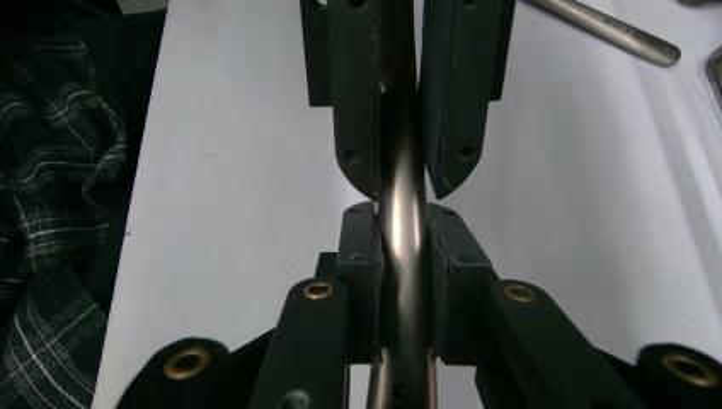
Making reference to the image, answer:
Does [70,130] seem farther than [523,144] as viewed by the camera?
Yes

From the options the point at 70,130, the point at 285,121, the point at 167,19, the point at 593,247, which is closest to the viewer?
the point at 593,247

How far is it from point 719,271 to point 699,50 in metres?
0.108

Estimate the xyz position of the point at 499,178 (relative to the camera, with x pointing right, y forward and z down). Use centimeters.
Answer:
(5.8, 15.4, -1.1)

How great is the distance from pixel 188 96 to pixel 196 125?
0.017 metres

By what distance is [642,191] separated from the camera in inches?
5.93

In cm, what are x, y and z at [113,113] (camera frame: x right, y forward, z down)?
(-14.4, 21.4, -5.3)

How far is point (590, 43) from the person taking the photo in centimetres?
17.7

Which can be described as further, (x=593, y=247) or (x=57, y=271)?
(x=57, y=271)

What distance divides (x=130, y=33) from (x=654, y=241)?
0.303 m

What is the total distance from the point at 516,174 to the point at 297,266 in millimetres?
97

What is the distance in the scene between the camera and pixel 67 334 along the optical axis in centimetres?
17.6

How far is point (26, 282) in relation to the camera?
0.187 metres

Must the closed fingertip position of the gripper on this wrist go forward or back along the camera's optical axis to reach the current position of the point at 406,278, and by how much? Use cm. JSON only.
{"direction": "back", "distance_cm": 3.7}

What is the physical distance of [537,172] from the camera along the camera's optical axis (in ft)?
0.507

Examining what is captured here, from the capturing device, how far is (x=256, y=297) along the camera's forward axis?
5.47 inches

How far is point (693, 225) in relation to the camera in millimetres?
145

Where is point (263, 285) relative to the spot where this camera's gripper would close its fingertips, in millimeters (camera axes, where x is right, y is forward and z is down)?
(-46, 28, 24)

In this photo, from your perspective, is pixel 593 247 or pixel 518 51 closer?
pixel 593 247

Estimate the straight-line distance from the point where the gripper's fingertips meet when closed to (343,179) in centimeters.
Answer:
4.9

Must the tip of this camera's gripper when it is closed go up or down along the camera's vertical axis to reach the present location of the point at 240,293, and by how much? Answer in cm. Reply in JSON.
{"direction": "down", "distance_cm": 2.7}

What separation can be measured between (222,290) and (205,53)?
4.54 inches

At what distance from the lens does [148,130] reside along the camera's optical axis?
0.542 ft

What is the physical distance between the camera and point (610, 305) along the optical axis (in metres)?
0.136

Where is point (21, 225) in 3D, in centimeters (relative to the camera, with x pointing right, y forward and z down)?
(-17.5, 19.0, 1.1)

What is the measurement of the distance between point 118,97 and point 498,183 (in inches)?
8.59

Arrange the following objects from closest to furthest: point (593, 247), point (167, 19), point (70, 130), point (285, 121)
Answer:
point (593, 247)
point (285, 121)
point (167, 19)
point (70, 130)
